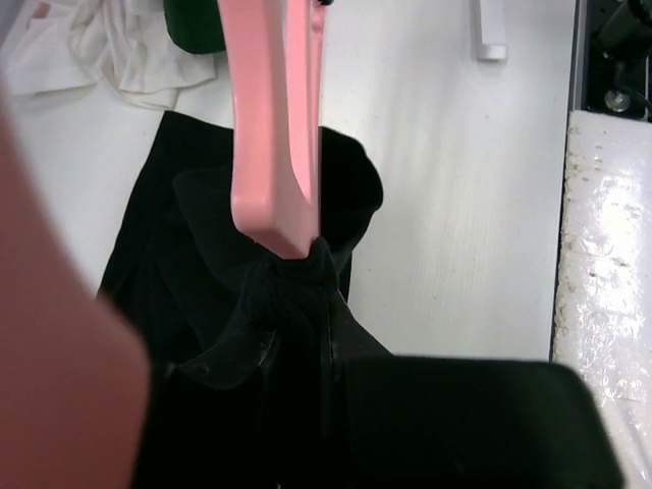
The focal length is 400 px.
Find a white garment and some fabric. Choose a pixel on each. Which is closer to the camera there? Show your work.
White garment: at (89, 41), depth ~ 45.8 cm
Fabric: at (179, 265), depth ~ 40.8 cm
Depths: 40.8 < 45.8
Closer to the camera: fabric
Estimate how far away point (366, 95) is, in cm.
47.2
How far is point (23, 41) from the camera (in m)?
0.451
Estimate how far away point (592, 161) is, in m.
0.448
